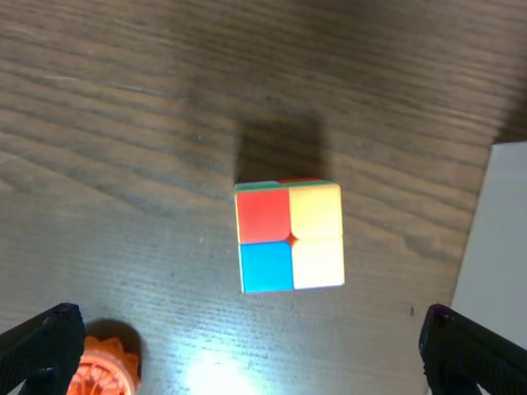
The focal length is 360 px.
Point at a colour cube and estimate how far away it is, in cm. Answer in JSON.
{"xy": [289, 210], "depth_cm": 16.6}
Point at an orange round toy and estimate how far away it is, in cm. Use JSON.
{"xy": [105, 376], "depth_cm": 19.7}
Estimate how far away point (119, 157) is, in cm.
20.9
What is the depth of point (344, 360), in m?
0.229
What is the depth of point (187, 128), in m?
0.209
